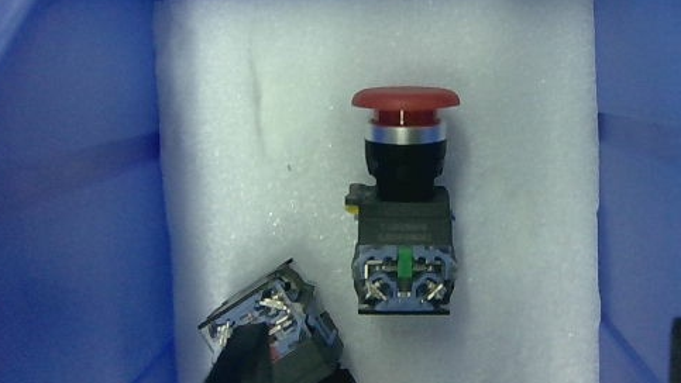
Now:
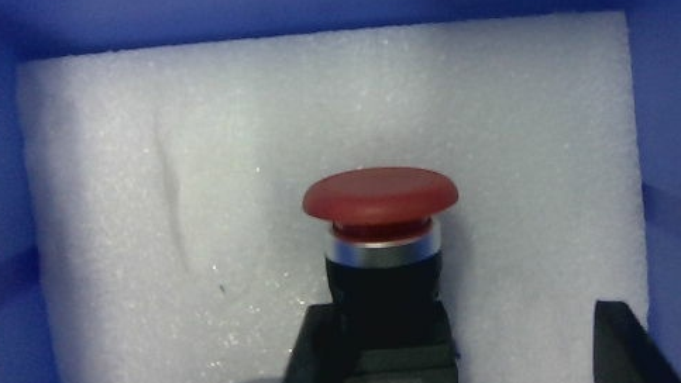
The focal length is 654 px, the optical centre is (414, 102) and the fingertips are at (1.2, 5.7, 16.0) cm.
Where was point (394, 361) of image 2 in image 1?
[408, 210]
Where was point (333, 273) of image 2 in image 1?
[370, 150]
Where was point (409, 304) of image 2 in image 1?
[420, 173]
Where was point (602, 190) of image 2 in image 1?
[568, 116]
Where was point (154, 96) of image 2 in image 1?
[250, 28]
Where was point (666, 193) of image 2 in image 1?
[614, 117]
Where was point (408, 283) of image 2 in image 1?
[421, 158]
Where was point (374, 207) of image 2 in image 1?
[400, 100]
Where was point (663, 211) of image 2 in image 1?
[612, 132]
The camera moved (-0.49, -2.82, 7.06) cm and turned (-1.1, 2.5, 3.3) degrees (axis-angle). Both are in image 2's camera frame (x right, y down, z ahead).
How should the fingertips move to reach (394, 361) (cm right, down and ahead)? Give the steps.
In image 1: (408, 210)
Lens distortion: small
With the camera's turn undone = (408, 210) rotated by (1.1, -2.5, -3.3) degrees = (385, 198)
Parallax in y = 198 − 361 = -163 px
Pixels from centre = 198 − 102 = 96 px
Depth = (focal length × move down − pixels from centre × move ahead) / parallax = (654 × (-2.82) − 96 × 7.06) / (-163) = (-1844.28 − 677.76) / (-163) = -2522.04 / (-163) = 15.5 cm
Right of the camera = (x − centre x) × depth / focal length = (394 − 414) × 15.5 / 654 = -0.5 cm
Down from the camera = (y − centre y) × depth / focal length = (361 − 102) × 15.5 / 654 = 6.1 cm
Offset = (right, down, depth) − fingertips = (-0.5, 6.1, 15.5) − (1.2, 5.7, 16.0) = (-1.7, 0.4, -0.5) cm
Between the fingers? yes
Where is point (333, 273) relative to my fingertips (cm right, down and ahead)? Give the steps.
In image 1: (370, 150)
Lens distortion: small
With the camera's turn undone = (370, 150) rotated by (1.1, -2.5, -3.3) degrees = (344, 141)
Parallax in y = 141 − 273 = -132 px
Pixels from centre = 141 − 102 = 39 px
Depth = (focal length × move down − pixels from centre × move ahead) / parallax = (654 × (-2.82) − 39 × 7.06) / (-132) = (-1844.28 − 275.34) / (-132) = -2119.62 / (-132) = 16.1 cm
Right of the camera = (x − centre x) × depth / focal length = (333 − 414) × 16.1 / 654 = -2.0 cm
Down from the camera = (y − centre y) × depth / focal length = (273 − 102) × 16.1 / 654 = 4.2 cm
Offset = (right, down, depth) − fingertips = (-2.0, 4.2, 16.1) − (1.2, 5.7, 16.0) = (-3.2, -1.5, 0.1) cm
Between the fingers? maybe
